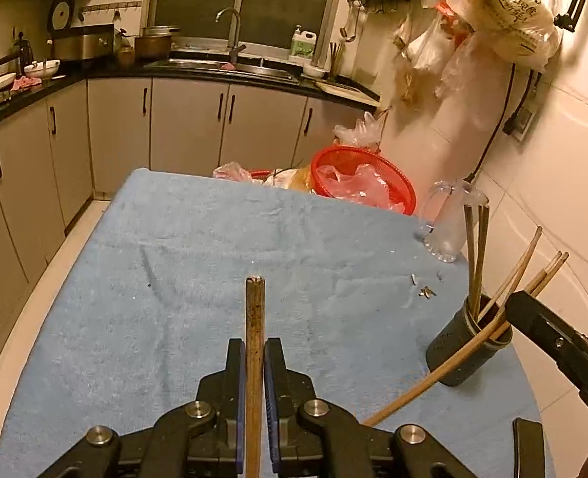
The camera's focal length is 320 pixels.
> Is the spot at x=400, y=163 more in the foreground than the spot at x=212, y=209?
nope
> How far is the spot at x=297, y=12 from me, looking through this camera, in millimetres? Leave out the unit.
1609
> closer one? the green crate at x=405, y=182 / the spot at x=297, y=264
no green crate visible
> Locate a blue cloth with one point.
x=198, y=274
